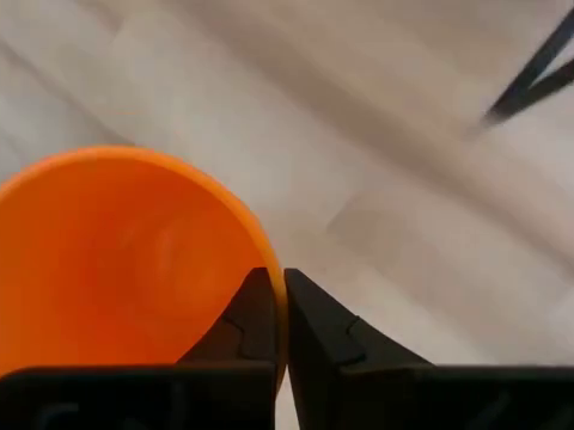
Estimate the camera's range to the spot at pixel (400, 143). No need to be exact.
29 cm
What distance is the spot at pixel (293, 103) from the camera at? No need to be exact.
30 cm
How far is the spot at pixel (539, 264) from me, looking through this camera? No need to be exact.
28 cm
Let me check the distance from the spot at pixel (234, 75) to the spot at pixel (293, 103). No need to be exact.
5 cm
What's the camera depth reading for the spot at pixel (398, 206)? No need to be exact.
29 cm
Can you tell how far the spot at pixel (234, 75) is from the camera? No need to be exact.
31 cm
How much distance separates the camera from the spot at pixel (447, 68)? No need to be exact.
29 cm
From where this photo was taken, how far away is the spot at pixel (14, 288)? No need to be exact.
11 cm
